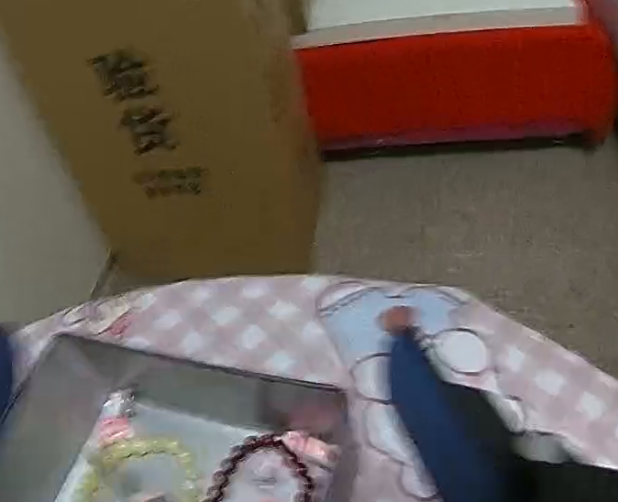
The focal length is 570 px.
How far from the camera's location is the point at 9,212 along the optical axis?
0.928 metres

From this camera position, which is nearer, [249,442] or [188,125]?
[249,442]

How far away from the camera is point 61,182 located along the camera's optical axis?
108.2 cm

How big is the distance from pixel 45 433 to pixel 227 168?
829 mm

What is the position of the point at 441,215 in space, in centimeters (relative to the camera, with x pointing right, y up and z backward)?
(31.0, 7.6, -129.4)

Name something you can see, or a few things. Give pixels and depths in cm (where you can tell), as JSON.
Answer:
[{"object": "tin", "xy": [36, 468], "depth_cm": 23.5}, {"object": "pale green bead bracelet", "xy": [141, 496]}, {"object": "dark red bead bracelet", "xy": [259, 496]}]

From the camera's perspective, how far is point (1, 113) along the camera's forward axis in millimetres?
891

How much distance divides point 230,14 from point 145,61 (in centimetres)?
17.4

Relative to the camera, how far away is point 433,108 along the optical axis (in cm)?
127.6

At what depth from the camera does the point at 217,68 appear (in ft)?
2.862

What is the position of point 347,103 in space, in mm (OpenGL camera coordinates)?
(94, 338, -1290)

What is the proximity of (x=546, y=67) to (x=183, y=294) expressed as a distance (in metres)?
1.112

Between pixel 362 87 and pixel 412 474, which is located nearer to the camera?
pixel 412 474

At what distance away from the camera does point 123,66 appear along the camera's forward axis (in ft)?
2.863

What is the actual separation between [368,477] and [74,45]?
854 millimetres

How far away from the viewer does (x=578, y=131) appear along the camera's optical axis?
4.211 feet

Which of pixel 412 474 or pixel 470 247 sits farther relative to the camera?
pixel 470 247

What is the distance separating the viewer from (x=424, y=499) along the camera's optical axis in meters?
0.233
